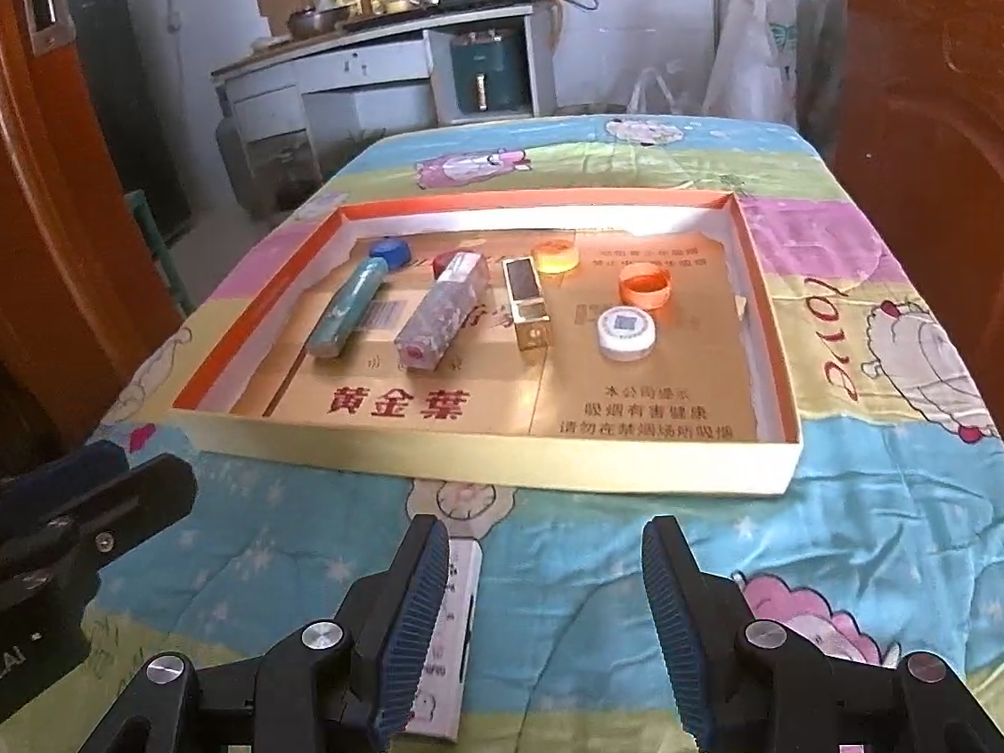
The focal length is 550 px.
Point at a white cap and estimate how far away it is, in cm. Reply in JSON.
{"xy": [626, 329], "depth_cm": 27.1}
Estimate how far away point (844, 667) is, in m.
0.070
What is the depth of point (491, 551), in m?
0.206
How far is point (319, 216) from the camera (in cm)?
47.4
